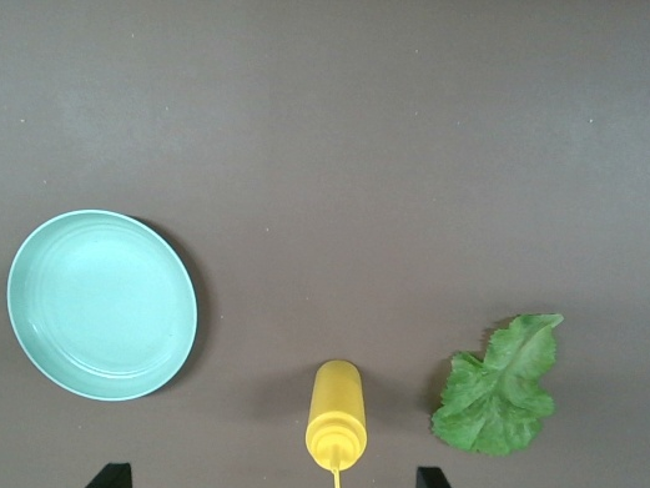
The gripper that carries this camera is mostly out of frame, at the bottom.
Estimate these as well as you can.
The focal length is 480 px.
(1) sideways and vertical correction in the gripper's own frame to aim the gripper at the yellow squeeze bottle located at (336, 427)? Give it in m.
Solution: right 0.029 meters and down 0.038 meters
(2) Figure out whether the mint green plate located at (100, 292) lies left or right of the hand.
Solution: left
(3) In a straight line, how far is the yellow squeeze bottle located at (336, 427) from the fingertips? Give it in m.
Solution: 0.150 meters
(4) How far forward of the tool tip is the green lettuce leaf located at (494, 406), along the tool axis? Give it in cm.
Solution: 31.7 centimeters
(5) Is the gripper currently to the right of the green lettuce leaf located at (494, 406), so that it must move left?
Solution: no
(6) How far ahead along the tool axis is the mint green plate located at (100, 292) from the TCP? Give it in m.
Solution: 0.346 meters
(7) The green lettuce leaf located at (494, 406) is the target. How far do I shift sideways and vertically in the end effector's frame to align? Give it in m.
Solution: right 0.202 meters and down 0.084 meters
